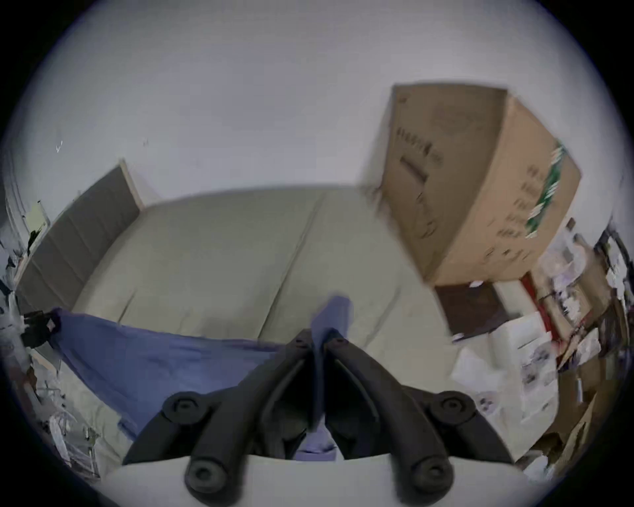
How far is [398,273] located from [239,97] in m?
0.904

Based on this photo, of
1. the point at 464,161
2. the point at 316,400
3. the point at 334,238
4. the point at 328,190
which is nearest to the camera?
the point at 316,400

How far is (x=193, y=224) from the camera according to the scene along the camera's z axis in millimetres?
678

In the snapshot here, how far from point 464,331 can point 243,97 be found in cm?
110.5

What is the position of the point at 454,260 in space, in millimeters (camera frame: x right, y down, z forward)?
(338, 16, 380)

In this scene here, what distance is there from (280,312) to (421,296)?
1.173ft

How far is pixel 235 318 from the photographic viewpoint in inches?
15.70

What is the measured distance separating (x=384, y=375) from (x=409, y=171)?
0.644 metres

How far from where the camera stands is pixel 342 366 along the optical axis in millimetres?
72

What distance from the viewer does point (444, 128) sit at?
311 mm

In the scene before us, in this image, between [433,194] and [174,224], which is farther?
[174,224]

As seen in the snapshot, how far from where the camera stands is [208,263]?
1.706 ft

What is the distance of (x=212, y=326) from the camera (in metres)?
0.379

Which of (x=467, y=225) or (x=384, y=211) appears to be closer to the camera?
(x=467, y=225)

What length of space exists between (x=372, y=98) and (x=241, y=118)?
562mm

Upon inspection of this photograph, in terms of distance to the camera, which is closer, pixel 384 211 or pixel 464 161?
pixel 464 161

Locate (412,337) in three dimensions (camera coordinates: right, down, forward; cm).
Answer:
(21.4, 18.7, 35.8)

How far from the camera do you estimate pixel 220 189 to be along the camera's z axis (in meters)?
0.878

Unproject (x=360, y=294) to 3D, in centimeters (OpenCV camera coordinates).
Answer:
(10.7, 10.0, 44.2)

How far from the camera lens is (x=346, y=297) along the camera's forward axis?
433 millimetres

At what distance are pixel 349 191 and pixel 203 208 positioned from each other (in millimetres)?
693

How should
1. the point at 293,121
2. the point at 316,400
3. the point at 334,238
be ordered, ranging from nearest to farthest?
the point at 316,400 < the point at 334,238 < the point at 293,121

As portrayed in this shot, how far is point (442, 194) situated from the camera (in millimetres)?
374
